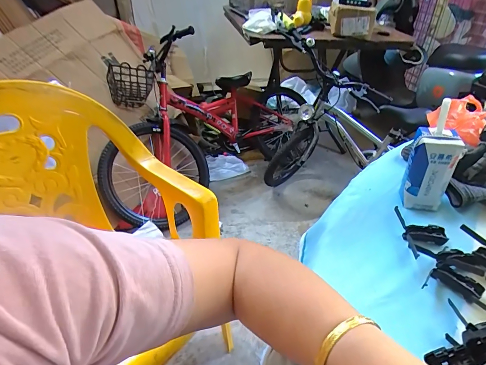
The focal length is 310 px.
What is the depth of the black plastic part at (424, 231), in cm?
37.0
